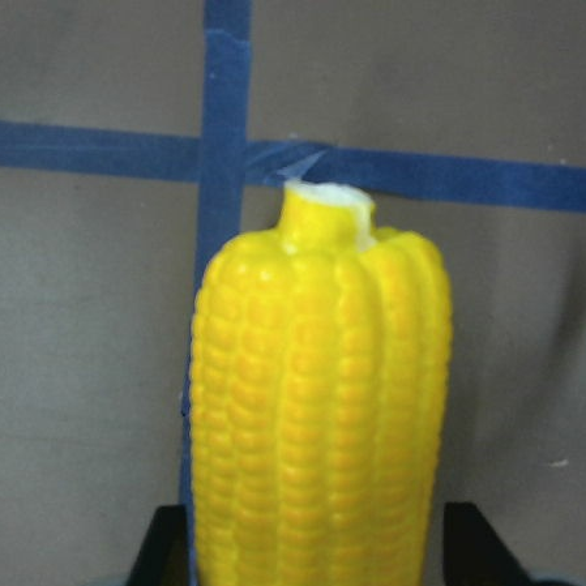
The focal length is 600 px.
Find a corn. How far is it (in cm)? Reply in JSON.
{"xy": [323, 329], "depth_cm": 9.7}
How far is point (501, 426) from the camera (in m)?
0.152
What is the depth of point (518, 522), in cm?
15.9
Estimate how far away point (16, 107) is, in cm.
13.3
